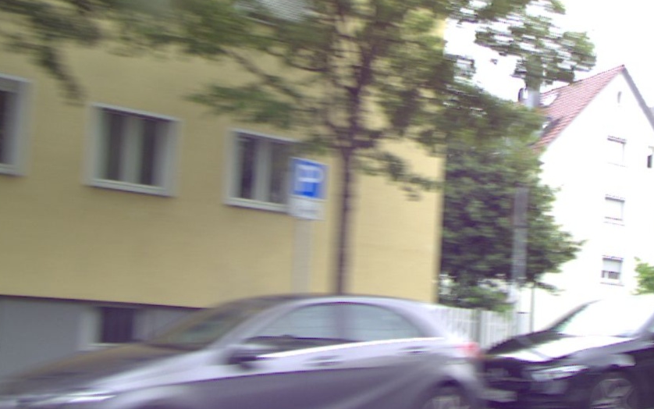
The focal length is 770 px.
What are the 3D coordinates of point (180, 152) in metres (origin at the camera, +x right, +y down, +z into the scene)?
(-2.12, -0.70, 11.57)

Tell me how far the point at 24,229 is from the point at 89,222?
81 centimetres

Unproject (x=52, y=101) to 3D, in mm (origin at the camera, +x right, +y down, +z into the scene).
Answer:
(-3680, -1313, 10890)

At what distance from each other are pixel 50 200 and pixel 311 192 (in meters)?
3.94

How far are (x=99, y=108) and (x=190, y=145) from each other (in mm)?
1321

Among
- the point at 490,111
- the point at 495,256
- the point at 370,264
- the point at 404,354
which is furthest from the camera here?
the point at 495,256

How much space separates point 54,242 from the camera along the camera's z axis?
1071cm

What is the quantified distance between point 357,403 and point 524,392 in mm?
2405

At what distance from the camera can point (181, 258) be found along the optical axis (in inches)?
450

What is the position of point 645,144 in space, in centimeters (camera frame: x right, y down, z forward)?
(1653, -297, 3912)

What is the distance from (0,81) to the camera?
1078 centimetres

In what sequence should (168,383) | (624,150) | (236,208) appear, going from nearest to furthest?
(168,383) < (236,208) < (624,150)

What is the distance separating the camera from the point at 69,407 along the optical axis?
17.2 feet

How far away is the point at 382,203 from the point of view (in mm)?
13015

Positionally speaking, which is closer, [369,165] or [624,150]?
[369,165]

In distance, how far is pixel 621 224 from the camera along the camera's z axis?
36.9 m

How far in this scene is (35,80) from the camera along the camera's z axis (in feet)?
35.5

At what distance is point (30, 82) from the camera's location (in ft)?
35.3

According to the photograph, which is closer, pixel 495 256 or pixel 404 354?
pixel 404 354

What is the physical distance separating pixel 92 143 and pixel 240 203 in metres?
2.24

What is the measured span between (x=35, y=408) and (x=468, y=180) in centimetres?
1117

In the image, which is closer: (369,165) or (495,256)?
(369,165)

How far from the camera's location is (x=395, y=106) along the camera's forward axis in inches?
413
